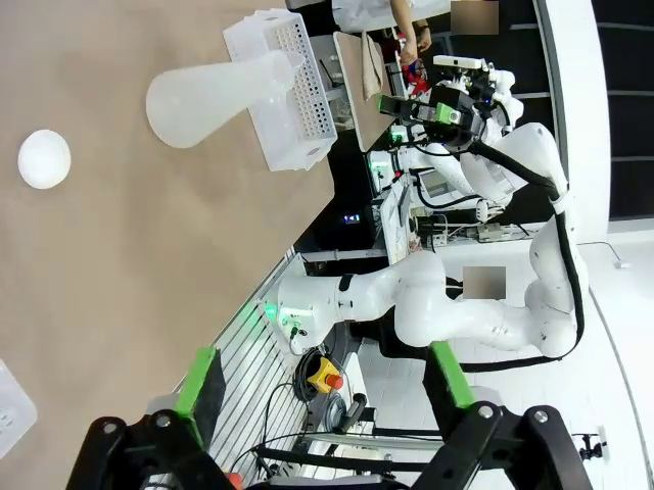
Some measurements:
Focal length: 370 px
Along the camera's viewing axis, the point at (246,89) is 35.9cm out.
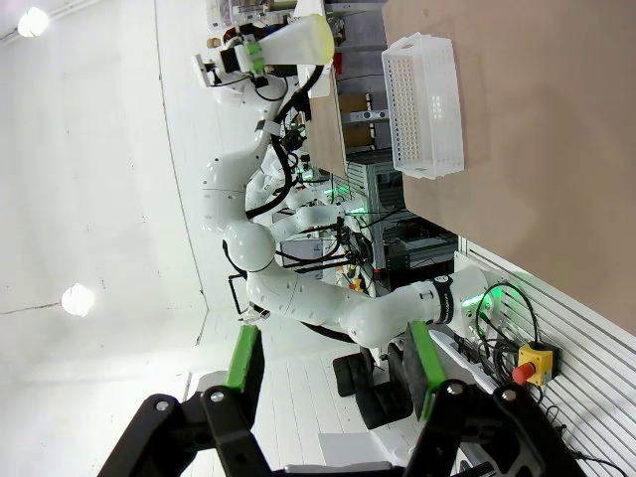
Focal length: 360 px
Along the camera's viewing axis, the point at (246,362) is 12.5cm out.
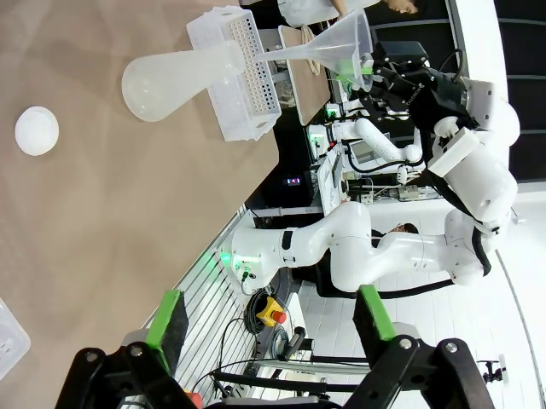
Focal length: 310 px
Along the camera's viewing axis, the point at (200,317) is 73.1cm out.
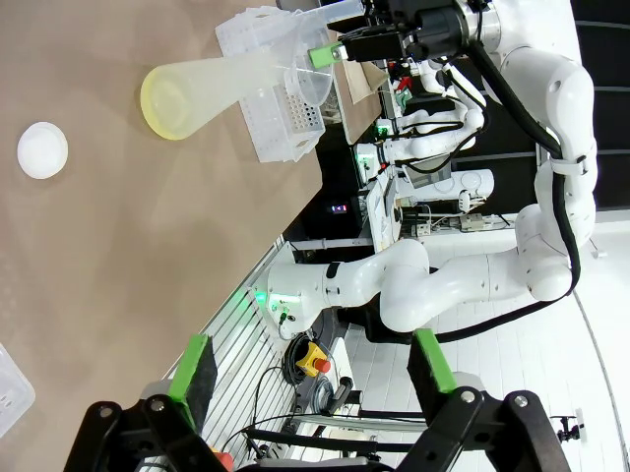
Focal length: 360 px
Along the camera's viewing axis, the point at (523,159) is 431.6cm out.
